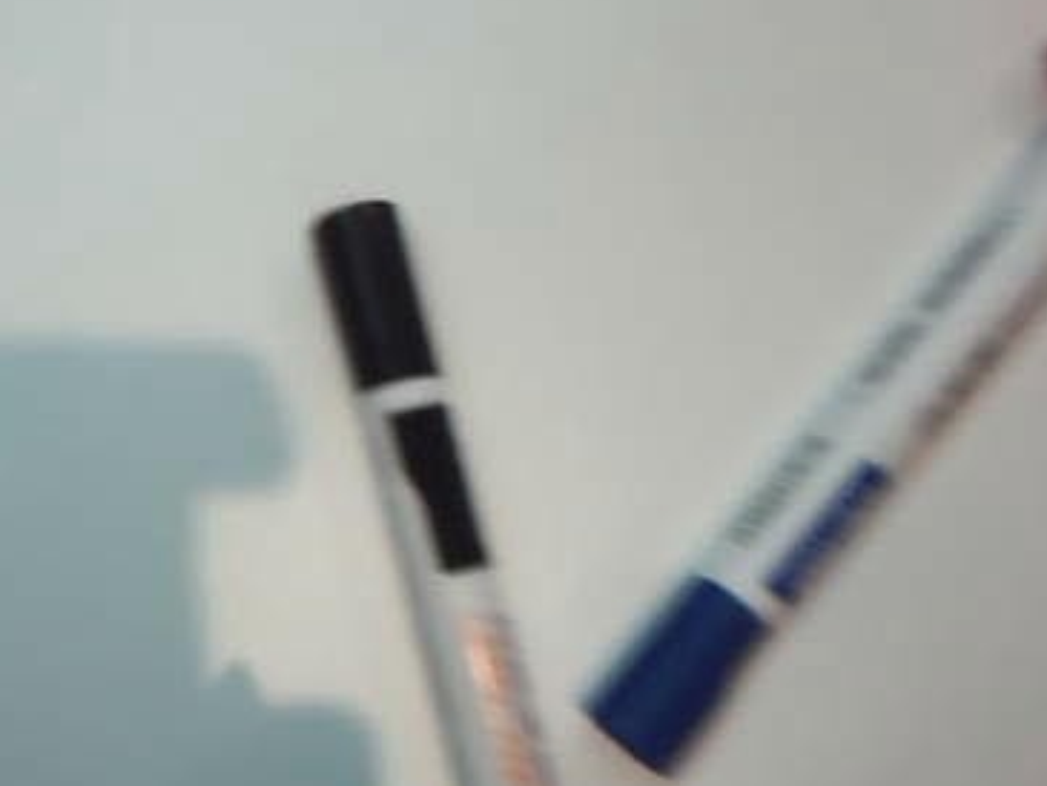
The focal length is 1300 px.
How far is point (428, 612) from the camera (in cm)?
22.5
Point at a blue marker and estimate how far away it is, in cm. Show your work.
Position in the image: (956, 322)
Endpoints: (832, 392), (911, 454)
Size in pixels = √((911 - 832)² + (454 - 392)²) = 100 px
True size ≈ 1.7 cm
Depth = focal length × true size / size in pixels = 1300 × 1.7 / 100 = 22.1 cm
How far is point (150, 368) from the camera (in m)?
0.229
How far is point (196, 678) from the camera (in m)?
0.224
